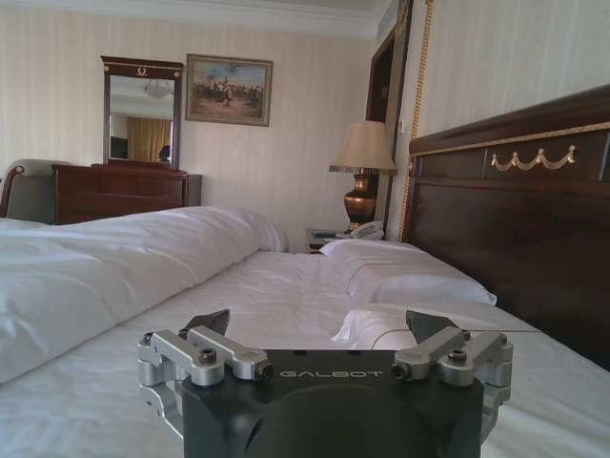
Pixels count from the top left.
**Is the surface at [247, 44] in excess of 1.4 m from the lens? Return a boolean.**
True

**Work out how far the surface at [525, 423] is from the camera's viewpoint. Tell me briefly.**
The camera is 0.45 m from the surface at [525, 423].

**I need to know if the surface at [314, 124] is closer than 2 m to the camera. Return a boolean.**
False

**Depth difference? the surface at [143, 31] vs. the surface at [564, 77]. Tell me briefly.**
It's 2.48 m deeper.

**The surface at [315, 168] and the surface at [457, 177]: which of them is farther from the lens? Tell me briefly.**
the surface at [315, 168]

